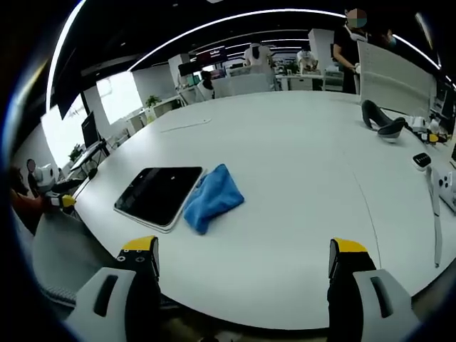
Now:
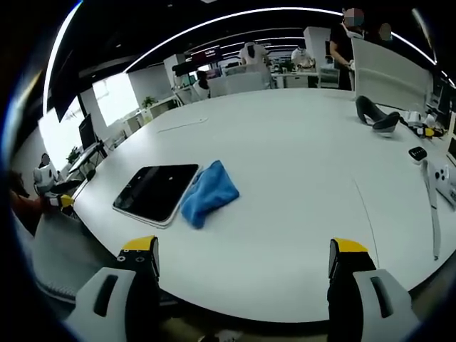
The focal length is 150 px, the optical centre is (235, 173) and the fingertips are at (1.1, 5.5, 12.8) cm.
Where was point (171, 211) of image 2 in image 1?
[174, 215]
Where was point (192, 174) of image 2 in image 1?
[196, 178]
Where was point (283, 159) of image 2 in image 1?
[288, 164]
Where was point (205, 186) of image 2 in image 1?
[209, 190]
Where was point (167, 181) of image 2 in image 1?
[170, 180]
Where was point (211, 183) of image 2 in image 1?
[215, 187]
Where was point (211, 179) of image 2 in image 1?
[215, 183]
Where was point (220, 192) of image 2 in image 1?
[225, 197]
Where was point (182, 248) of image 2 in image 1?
[184, 253]
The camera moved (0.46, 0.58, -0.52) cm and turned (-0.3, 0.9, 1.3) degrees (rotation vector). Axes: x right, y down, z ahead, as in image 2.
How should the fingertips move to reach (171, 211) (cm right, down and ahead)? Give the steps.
Match in image 1: (174, 215)
Lens distortion: small
Corrected for the turn = (174, 215) rotated by (0.3, -0.9, -1.3) degrees = (172, 216)
Shift in y = 216 - 211 = 5 px, too small to triangulate
Depth by eye ≈ 23.5 cm
Right of the camera ≈ -11.0 cm
Down from the camera ≈ 6.6 cm
From the fingertips = (right, down, depth) - fingertips = (-11.0, 6.6, 23.5) - (1.1, 5.5, 12.8) = (-12.1, 1.1, 10.7) cm
Would the fingertips close on that exact spot? no
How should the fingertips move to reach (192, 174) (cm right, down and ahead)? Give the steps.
Match in image 1: (196, 178)
Lens distortion: small
Corrected for the turn = (196, 178) rotated by (0.3, -0.9, -1.3) degrees = (194, 178)
Shift in y = 178 - 174 = 4 px, too small to triangulate
Depth by eye ≈ 30.6 cm
Right of the camera ≈ -8.9 cm
Down from the camera ≈ 0.3 cm
From the fingertips = (right, down, depth) - fingertips = (-8.9, 0.3, 30.6) - (1.1, 5.5, 12.8) = (-10.0, -5.2, 17.8) cm
Would the fingertips close on that exact spot? no
